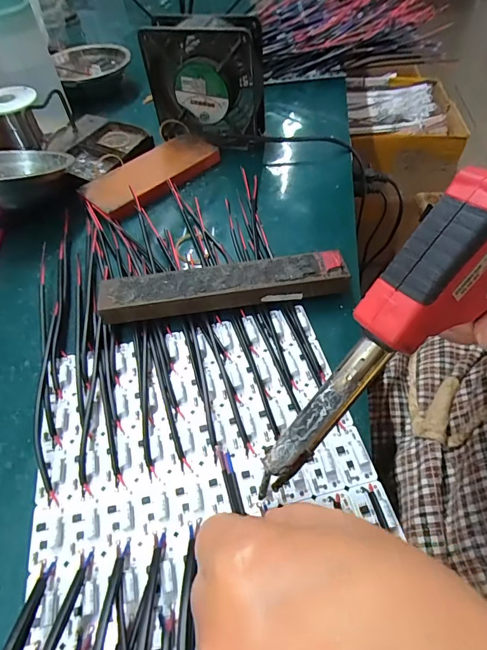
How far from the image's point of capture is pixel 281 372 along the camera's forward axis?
27.2cm

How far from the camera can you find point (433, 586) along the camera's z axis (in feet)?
0.400

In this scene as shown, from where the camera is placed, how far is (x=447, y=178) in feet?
3.366

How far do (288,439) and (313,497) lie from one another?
0.053 metres

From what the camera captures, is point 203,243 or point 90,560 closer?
point 90,560

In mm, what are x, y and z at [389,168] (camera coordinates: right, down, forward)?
(381, -409, 1020)

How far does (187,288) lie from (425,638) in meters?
0.238

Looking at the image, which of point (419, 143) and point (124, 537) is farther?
point (419, 143)

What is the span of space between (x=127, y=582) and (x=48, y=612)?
0.039 metres

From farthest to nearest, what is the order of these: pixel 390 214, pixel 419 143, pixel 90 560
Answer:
pixel 419 143 > pixel 390 214 > pixel 90 560

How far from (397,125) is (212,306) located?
3.325 ft

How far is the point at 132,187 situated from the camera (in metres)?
0.400

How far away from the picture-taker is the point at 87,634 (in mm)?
189

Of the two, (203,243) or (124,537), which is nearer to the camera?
(124,537)

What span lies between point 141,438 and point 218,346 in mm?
83

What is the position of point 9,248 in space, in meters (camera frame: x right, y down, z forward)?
(-0.229, -0.075, 0.382)

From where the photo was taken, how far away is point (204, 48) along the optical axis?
38.8cm

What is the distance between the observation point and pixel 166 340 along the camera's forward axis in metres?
0.296

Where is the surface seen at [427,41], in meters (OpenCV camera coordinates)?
(0.268, -0.413, 0.569)

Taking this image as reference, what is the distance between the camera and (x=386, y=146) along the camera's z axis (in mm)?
1018

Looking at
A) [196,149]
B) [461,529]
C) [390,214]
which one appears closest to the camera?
[461,529]

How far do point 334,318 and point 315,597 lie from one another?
0.212m

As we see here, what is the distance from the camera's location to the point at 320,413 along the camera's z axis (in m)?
0.187
